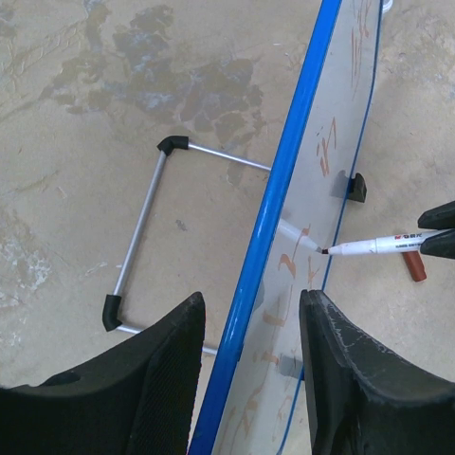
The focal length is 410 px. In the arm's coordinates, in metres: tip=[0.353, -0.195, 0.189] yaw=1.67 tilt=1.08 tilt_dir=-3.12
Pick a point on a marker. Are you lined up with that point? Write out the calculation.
Marker: at (396, 244)
Spot straight below the gripper: (259, 297)
Error right in the image ≈ 0.083 m
Error up in the image ≈ 0.035 m
Image right, in the arm's axes = (cos(yaw), sin(yaw)) = (cos(1.67), sin(1.67)) = (-0.099, 0.995)
Image up, in the arm's axes = (-sin(yaw), cos(yaw)) = (-0.995, -0.099)
Move = error right · image right + error up · image up = 0.083 · (-0.099, 0.995) + 0.035 · (-0.995, -0.099) = (-0.043, 0.079) m
Target = tip + move = (0.353, -0.195) + (-0.043, 0.079) = (0.310, -0.116) m
Distance to move = √((-0.043)² + 0.079²) = 0.090 m
Lined up (within 0.02 m)? 0.090 ≥ 0.02, so no
